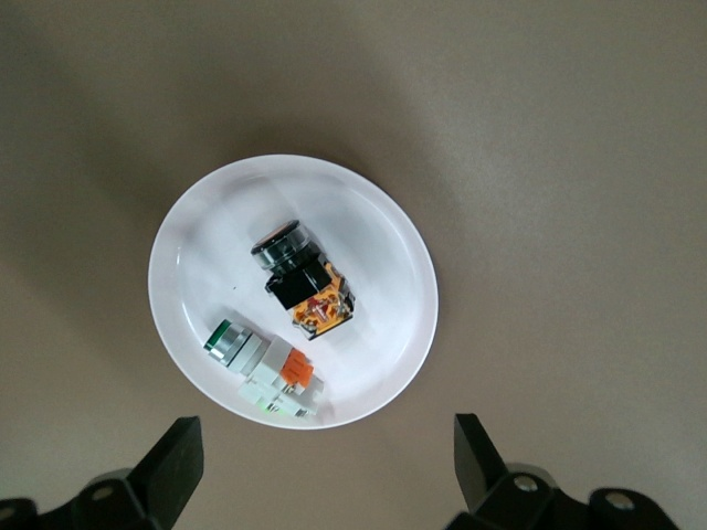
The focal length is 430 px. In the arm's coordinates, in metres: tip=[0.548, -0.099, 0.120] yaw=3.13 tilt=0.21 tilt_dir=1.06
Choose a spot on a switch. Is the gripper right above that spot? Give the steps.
Switch: pixel (303, 282)
Spot straight below the gripper: (353, 316)
Offset right in the picture ≈ -0.028 m
Offset up in the picture ≈ 0.023 m
Picture right, in the arm's axes = (cos(yaw), sin(yaw)) = (cos(3.13), sin(3.13)) = (-1.000, 0.012)
Picture up, in the arm's axes = (-sin(yaw), cos(yaw)) = (-0.012, -1.000)
Move = offset right · picture right + offset up · picture up = -0.028 · (-1.000, 0.012) + 0.023 · (-0.012, -1.000) = (0.028, -0.023) m
New position = tip + move = (0.548, -0.099) + (0.028, -0.023) = (0.576, -0.122) m
Length of the move = √(0.028² + (-0.023)²) = 0.036 m
Lined up (within 0.02 m)? 0.036 ≥ 0.02, so no
